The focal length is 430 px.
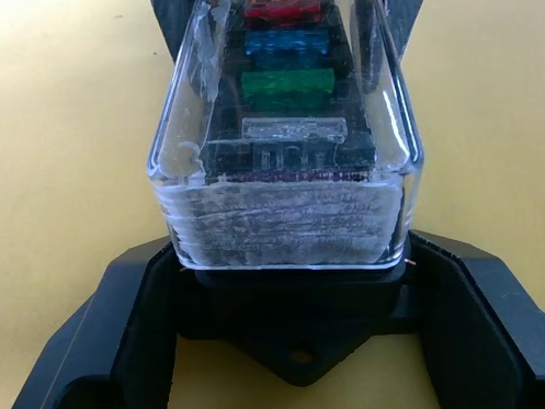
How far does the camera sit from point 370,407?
0.09m

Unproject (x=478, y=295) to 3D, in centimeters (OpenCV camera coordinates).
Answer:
(3.2, 1.4, 6.8)

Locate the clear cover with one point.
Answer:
(284, 170)

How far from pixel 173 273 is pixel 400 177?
0.04m

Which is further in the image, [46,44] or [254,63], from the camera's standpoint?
[46,44]

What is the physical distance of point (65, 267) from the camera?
110 mm

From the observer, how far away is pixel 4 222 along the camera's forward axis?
0.12m

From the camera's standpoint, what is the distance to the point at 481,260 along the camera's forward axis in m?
0.07

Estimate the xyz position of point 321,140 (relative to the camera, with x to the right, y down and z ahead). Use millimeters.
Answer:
(9, -11, 77)

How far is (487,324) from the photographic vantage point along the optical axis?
64mm

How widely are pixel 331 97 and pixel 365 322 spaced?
4.4 cm

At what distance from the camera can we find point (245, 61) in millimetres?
95

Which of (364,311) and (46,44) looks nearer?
(364,311)

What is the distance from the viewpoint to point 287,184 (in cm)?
7.3

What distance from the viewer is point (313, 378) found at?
0.273ft

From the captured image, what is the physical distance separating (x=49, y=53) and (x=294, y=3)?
4.83 inches

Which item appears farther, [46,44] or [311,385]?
[46,44]
